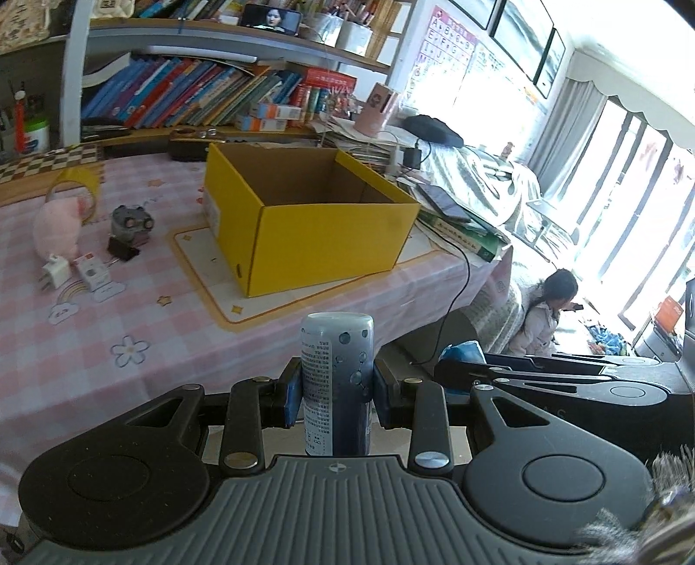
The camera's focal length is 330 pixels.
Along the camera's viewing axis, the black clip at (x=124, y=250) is 34.6 centimeters out.
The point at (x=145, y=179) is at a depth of 53.0 centimeters.
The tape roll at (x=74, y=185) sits 33.4 centimeters from the camera.
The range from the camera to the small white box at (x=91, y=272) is 29.9 centimeters.
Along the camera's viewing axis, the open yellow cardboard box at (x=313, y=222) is 34.1 centimeters out.
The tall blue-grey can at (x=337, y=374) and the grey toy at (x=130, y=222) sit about 35.7 centimeters from each other.
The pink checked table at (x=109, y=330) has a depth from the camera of 27.1 centimeters.
